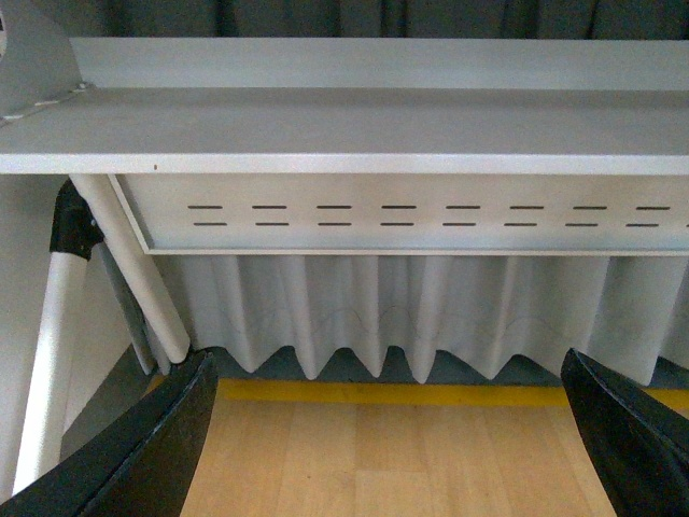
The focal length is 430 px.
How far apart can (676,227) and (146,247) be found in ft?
2.421

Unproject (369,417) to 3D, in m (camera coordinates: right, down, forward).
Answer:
(0.047, 0.283, 0.796)

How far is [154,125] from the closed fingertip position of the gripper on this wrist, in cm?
43.4

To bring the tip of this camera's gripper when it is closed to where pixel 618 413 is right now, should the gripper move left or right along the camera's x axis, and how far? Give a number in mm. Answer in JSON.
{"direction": "right", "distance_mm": 42}

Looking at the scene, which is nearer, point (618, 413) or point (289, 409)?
point (618, 413)

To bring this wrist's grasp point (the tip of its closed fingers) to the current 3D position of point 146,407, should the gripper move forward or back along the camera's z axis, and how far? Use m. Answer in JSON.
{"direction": "back", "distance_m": 0.023}

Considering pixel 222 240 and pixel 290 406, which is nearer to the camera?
pixel 222 240

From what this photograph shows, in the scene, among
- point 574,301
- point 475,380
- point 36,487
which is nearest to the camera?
point 36,487

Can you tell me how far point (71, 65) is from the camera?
526mm

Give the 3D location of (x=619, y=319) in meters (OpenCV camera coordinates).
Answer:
(0.472, 0.094, 0.730)

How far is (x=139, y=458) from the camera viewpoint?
0.228 ft

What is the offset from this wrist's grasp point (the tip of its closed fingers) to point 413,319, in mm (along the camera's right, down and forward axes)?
(111, 73, 640)

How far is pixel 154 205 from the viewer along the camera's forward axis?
54.8 cm

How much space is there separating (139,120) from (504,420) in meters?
0.755

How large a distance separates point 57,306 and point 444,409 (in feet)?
2.129

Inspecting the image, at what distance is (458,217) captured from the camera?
582 millimetres

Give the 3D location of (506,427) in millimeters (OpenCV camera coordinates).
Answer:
(295, 295, 777)

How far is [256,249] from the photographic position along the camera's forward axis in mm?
625

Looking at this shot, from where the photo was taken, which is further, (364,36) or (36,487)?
(364,36)

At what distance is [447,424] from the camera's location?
2.564 ft

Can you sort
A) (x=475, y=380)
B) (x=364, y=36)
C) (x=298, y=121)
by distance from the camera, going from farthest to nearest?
(x=475, y=380) > (x=364, y=36) > (x=298, y=121)

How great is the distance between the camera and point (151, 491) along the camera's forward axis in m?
0.074

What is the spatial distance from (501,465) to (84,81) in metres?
0.845

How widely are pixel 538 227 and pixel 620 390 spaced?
577 mm

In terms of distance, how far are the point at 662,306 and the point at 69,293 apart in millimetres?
847

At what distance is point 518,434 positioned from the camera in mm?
764

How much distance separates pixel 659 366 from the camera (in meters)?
0.775
